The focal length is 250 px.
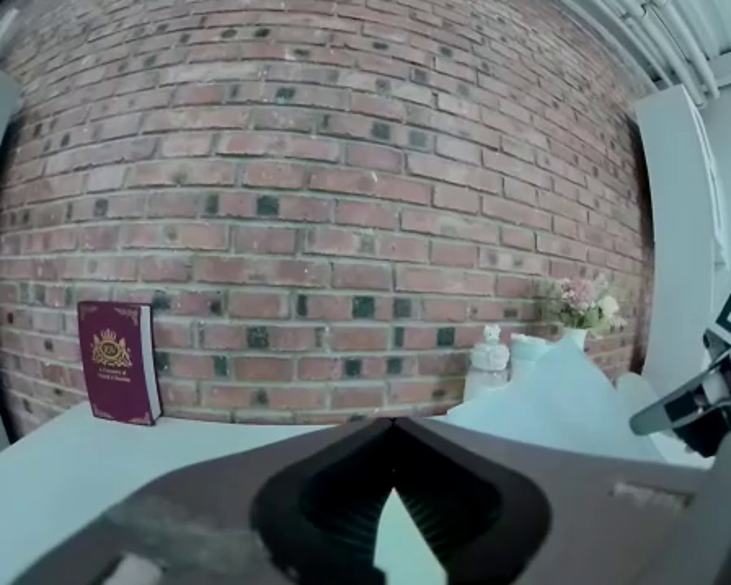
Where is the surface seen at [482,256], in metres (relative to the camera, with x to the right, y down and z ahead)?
(0.250, -0.078, 0.491)

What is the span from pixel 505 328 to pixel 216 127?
2.408 ft

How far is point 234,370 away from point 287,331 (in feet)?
0.414

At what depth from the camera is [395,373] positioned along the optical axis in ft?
1.543

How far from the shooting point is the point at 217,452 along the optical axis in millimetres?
325

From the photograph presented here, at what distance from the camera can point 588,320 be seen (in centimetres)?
39.1

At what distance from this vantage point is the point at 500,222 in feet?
1.627

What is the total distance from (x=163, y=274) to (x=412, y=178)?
0.499m

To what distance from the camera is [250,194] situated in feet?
1.312

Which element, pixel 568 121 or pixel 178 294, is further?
pixel 568 121

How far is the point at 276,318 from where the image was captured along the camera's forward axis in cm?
42.4

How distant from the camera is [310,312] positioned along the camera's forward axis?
1.426ft

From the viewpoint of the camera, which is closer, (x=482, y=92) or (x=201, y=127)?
(x=201, y=127)

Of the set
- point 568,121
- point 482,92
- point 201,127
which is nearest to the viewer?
point 201,127

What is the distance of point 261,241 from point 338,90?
339mm

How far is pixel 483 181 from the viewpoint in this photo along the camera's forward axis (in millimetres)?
480

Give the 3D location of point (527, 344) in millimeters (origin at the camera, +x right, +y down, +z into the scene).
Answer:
(304, 99, 401)

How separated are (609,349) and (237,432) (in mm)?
1103

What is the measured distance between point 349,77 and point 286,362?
0.581 m

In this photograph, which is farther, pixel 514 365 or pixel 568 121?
pixel 568 121

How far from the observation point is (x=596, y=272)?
0.576 metres

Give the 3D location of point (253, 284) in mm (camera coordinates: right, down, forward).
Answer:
(-196, -14, 413)

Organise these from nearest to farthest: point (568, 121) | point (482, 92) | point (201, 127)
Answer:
point (201, 127) → point (482, 92) → point (568, 121)
